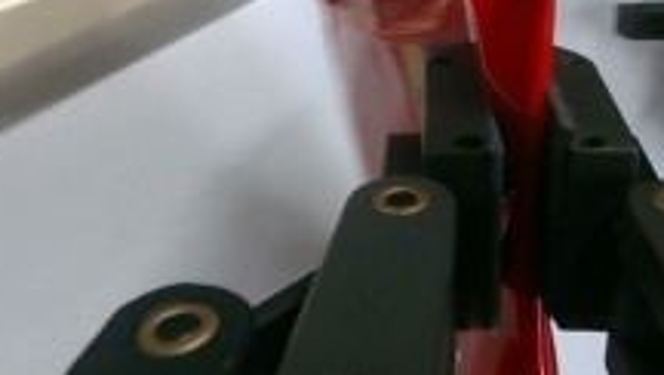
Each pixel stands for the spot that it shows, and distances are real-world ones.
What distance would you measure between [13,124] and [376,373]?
9.33 inches

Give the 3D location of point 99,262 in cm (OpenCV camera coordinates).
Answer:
(-7.7, 2.5, 24.9)

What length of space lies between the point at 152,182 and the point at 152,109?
0.03 meters

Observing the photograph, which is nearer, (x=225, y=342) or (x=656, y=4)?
(x=225, y=342)

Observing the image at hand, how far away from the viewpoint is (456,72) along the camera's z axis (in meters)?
0.10

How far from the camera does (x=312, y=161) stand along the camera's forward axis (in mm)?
299

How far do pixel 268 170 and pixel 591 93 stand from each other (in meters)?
0.21

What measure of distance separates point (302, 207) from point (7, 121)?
0.362ft

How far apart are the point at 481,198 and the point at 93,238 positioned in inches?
7.76

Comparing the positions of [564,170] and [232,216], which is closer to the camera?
[564,170]

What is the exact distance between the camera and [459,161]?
81mm

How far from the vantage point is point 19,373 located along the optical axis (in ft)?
0.75

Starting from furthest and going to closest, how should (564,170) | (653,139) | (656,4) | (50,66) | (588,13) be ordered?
(588,13), (653,139), (656,4), (50,66), (564,170)

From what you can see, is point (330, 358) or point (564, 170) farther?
point (564, 170)

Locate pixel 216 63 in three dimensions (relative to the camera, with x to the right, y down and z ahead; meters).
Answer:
(-0.049, -0.055, 0.302)

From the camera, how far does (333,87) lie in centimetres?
32.2

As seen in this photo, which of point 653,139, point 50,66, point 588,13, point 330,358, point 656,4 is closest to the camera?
point 330,358

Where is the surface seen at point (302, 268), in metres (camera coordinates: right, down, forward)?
(-0.010, 0.032, 0.275)

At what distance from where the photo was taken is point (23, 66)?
27.0cm

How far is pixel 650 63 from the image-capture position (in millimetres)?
450

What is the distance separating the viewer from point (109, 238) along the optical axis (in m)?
0.25

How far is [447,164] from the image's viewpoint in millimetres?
82

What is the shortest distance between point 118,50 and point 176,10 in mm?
35
